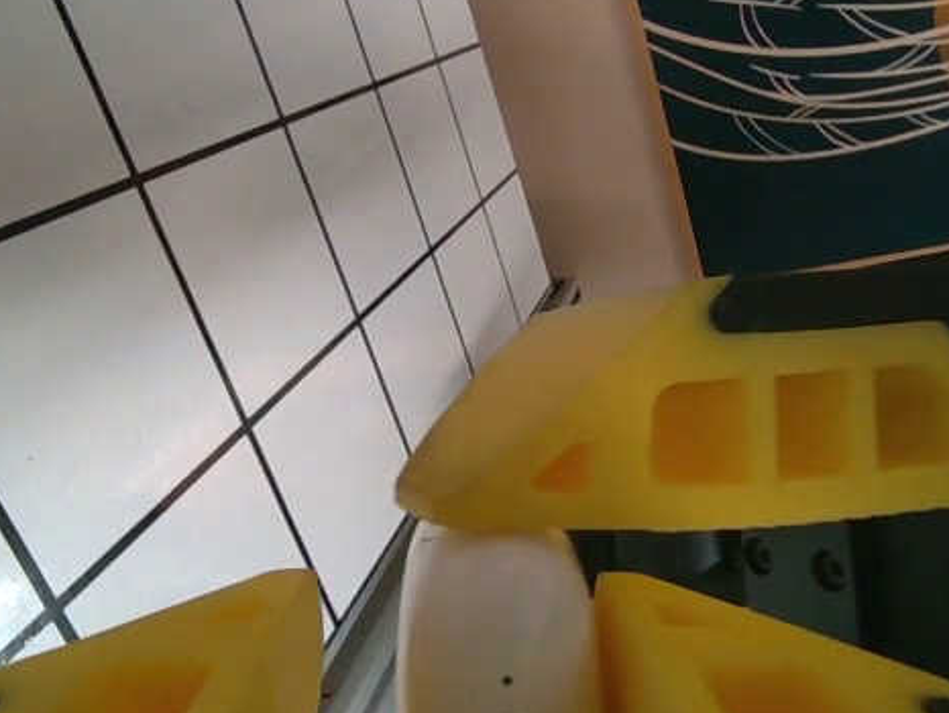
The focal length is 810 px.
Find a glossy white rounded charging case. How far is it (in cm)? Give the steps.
Position in the image: (485, 681)
Edge pixels: (398, 662), (595, 662)
Size in the image = 595 - 398 = 197 px
Physical size: about 1.9 cm
Distance from the camera = focal length * physical size / size in the image = 810 * 1.9 / 197 = 7.8 cm
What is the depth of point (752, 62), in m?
0.616
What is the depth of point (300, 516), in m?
0.332
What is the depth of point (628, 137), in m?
0.670
